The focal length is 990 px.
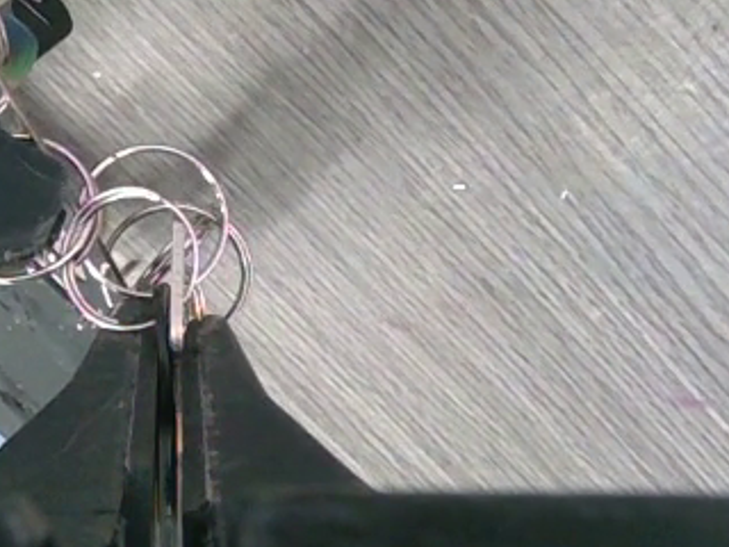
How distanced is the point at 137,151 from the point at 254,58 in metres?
0.041

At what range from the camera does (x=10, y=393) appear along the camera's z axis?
29.8cm

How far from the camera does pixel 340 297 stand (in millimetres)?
260

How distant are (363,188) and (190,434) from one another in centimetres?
15.6

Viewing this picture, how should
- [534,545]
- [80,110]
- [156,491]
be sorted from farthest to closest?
[80,110] → [156,491] → [534,545]

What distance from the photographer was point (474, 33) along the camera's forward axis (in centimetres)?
22.0

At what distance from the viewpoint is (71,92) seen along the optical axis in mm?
240

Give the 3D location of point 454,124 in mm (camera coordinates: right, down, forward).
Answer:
(20, -34, 231)

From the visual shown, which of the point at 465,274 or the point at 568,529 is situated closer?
the point at 568,529

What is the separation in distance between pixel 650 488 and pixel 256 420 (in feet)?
0.663

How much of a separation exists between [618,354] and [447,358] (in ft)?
0.135

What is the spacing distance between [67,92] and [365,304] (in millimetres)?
94

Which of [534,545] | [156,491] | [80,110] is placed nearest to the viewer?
[534,545]

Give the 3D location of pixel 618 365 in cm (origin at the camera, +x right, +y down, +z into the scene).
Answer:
(6.1, 2.2, 25.8)

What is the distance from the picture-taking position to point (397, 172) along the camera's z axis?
9.44 inches

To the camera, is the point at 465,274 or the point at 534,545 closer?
the point at 534,545

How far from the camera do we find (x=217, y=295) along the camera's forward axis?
26.6cm

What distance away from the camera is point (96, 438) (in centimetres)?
8.9

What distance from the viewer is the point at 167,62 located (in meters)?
0.233

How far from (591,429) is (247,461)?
19.7 cm

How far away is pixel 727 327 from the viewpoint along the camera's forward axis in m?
0.248

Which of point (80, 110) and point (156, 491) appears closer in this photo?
point (156, 491)

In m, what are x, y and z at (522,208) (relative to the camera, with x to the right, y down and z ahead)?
(0.036, -0.016, 0.240)
